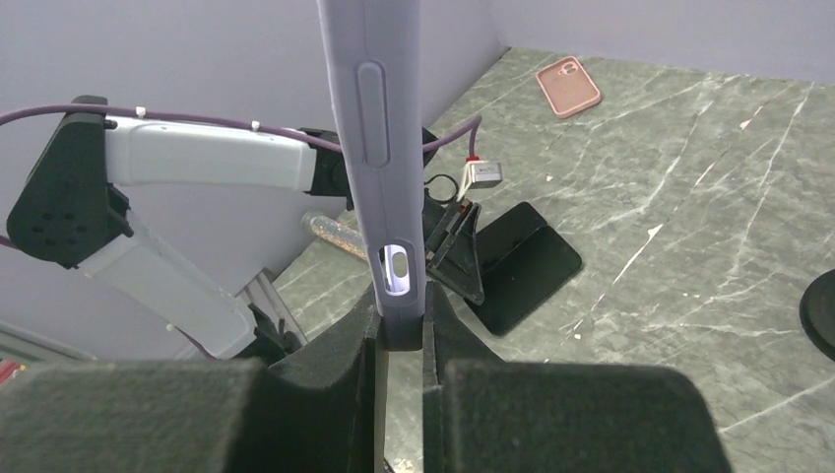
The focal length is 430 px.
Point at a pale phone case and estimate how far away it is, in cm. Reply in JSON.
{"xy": [572, 93], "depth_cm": 73.4}
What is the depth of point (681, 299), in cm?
45.5
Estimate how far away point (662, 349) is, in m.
0.435
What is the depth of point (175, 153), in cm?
37.8
